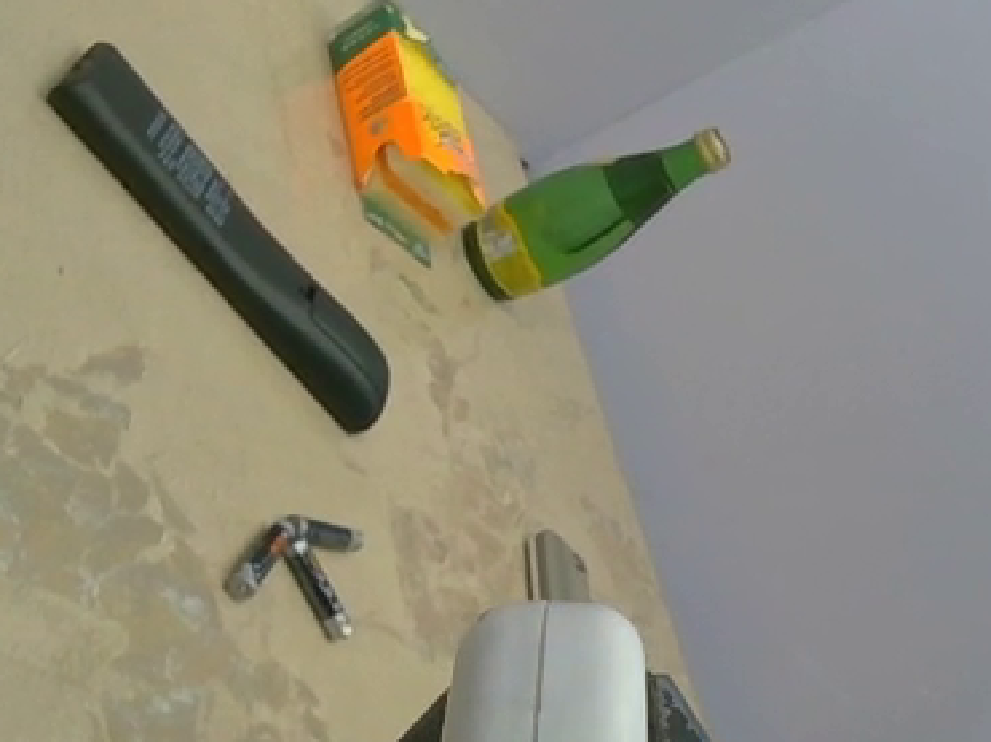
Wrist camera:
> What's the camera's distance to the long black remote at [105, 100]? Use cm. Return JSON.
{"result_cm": 38.3}
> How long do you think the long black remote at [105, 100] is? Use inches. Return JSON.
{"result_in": 7.0}
